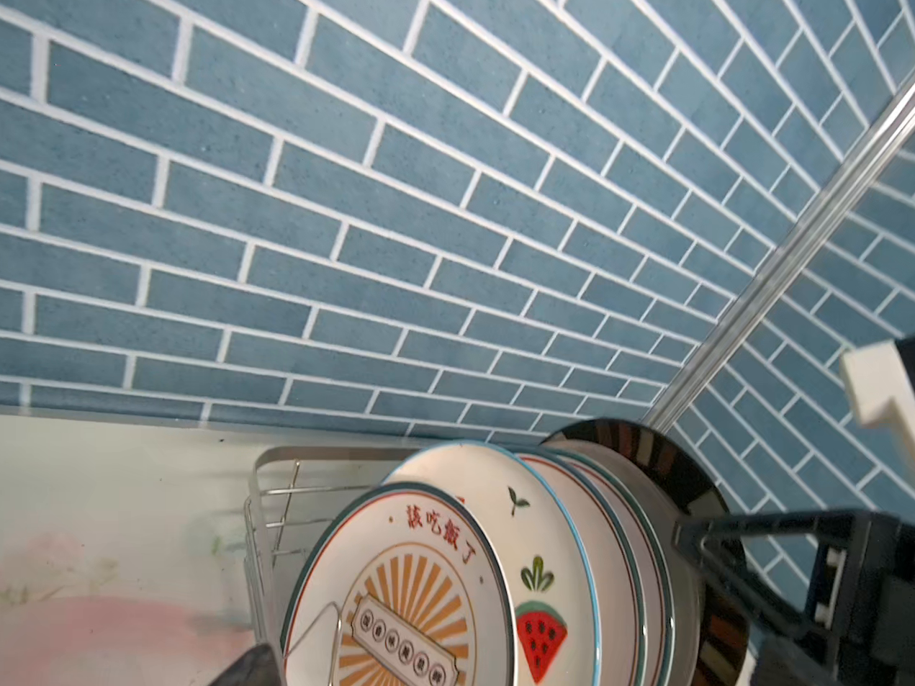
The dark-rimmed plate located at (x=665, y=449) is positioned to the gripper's right.
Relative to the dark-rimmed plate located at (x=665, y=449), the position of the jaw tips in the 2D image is lower.
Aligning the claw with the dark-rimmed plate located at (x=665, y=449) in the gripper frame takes 116 millimeters to the right and 115 millimeters down.
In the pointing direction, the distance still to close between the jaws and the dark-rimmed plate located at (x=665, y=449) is 238 millimeters.
